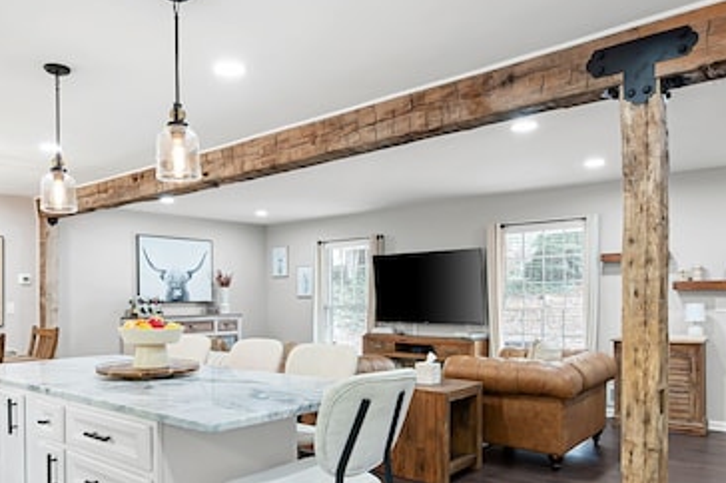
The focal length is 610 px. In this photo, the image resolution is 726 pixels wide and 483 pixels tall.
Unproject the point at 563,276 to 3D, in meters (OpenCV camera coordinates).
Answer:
(2.20, 0.42, 6.94)

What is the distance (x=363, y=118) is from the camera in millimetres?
4028

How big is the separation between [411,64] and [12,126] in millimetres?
2874

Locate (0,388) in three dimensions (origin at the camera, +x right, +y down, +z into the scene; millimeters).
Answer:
(-1679, 677, 2633)

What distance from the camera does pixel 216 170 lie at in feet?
16.3

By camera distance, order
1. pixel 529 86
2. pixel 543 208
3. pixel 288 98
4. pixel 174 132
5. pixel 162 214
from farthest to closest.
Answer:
pixel 162 214 > pixel 543 208 > pixel 288 98 > pixel 529 86 > pixel 174 132

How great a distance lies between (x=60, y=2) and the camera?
260 cm

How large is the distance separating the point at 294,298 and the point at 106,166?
15.0ft

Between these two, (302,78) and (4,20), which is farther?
(302,78)

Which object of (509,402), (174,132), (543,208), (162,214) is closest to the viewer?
(174,132)

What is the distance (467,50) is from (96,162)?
11.8 ft

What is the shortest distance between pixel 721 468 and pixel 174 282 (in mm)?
6795

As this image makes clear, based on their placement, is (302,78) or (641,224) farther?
(302,78)

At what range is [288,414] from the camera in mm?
1932

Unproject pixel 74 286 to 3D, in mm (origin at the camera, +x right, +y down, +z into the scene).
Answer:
(-3669, 575, 7415)

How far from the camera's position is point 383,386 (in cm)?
179

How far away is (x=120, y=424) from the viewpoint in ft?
6.42

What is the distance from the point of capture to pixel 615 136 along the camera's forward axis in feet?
16.0

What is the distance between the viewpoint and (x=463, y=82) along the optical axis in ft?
11.7

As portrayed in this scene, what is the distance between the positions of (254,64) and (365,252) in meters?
5.67

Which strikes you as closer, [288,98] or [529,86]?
[529,86]

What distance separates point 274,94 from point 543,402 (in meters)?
2.84

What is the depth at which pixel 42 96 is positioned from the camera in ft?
12.1
